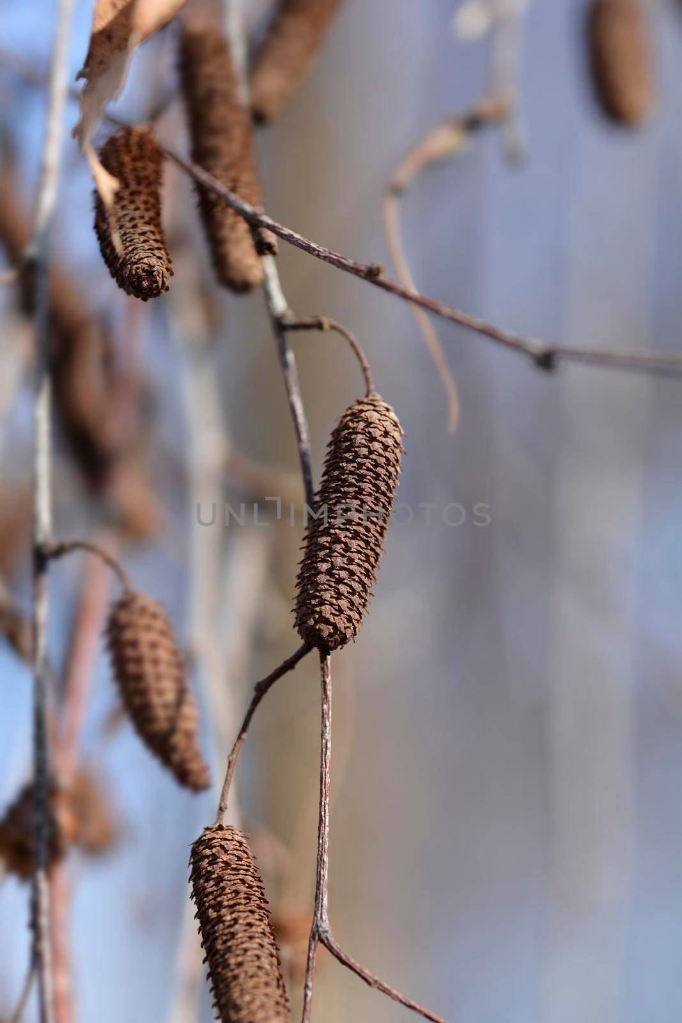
Please, the length of the brown seed cone at pixel column 221, row 153 (centimetres)? Number only. 3.1
Estimate the brown seed cone at pixel column 221, row 153's real width, not how big it looks in the image. Answer in centimetres. Number only. 0.7
